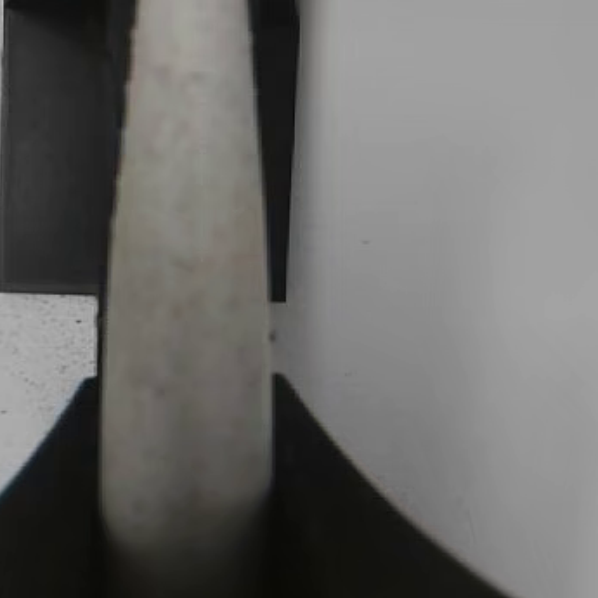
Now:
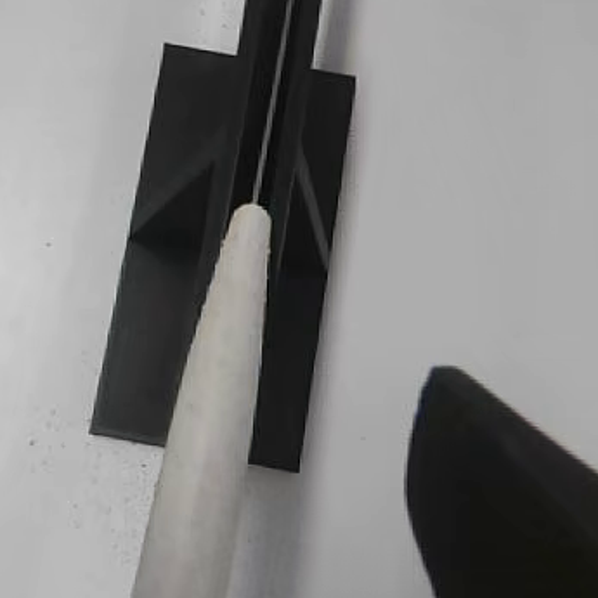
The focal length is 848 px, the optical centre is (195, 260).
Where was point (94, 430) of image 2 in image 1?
[3, 286]
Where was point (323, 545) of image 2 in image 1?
[324, 384]
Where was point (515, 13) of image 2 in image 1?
out of view
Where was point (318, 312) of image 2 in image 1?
[289, 82]
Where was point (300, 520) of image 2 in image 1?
[293, 359]
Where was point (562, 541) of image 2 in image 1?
on the gripper
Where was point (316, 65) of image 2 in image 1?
out of view
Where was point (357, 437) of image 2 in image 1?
[357, 243]
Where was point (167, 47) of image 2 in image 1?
out of view
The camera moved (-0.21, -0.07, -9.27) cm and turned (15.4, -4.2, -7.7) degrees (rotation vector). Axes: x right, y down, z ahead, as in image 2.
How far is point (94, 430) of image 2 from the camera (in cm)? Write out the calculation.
Match in image 1: (3, 286)
Lens distortion: small
With the camera's turn undone = (3, 286) rotated by (-15.4, 4.2, 7.7) degrees = (44, 496)
Parallax in y = 496 - 430 = 66 px
Pixels from centre = 496 - 260 = 236 px
Depth = (focal length * move down - pixels from centre * move ahead) / parallax = (848 * (-0.07) - 236 * (-9.27)) / 66 = (-59.36 - (-2187.72)) / 66 = 2128.36 / 66 = 32.2 cm
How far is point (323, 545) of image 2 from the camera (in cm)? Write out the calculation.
Match in image 1: (324, 384)
Lens distortion: small
With the camera's turn undone = (324, 384) rotated by (-15.4, 4.2, 7.7) degrees = (366, 659)
Parallax in y = 659 - 545 = 114 px
Pixels from centre = 659 - 260 = 399 px
Depth = (focal length * move down - pixels from centre * move ahead) / parallax = (848 * (-0.07) - 399 * (-9.27)) / 114 = (-59.36 - (-3698.73)) / 114 = 3639.37 / 114 = 31.9 cm
